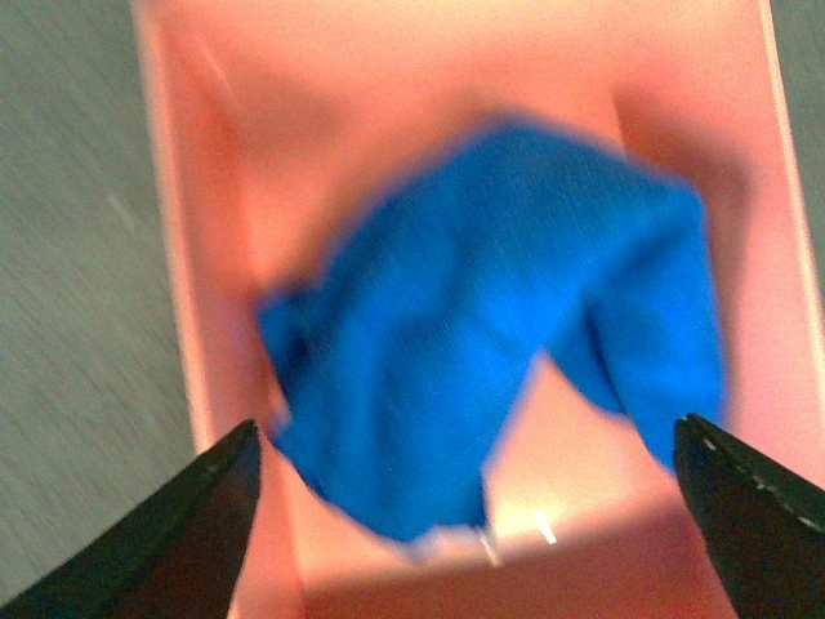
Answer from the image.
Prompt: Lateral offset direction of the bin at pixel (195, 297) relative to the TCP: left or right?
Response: Left.

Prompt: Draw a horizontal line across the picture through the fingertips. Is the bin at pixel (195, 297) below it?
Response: Nope.

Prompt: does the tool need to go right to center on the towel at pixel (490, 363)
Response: Yep.

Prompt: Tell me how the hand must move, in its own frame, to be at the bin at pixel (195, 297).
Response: 3.5 inches left, then 0.8 inches down, then 3.7 inches forward.

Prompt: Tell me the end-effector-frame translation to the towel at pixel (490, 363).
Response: 0.9 inches right, then 2.1 inches down, then 3.8 inches forward.

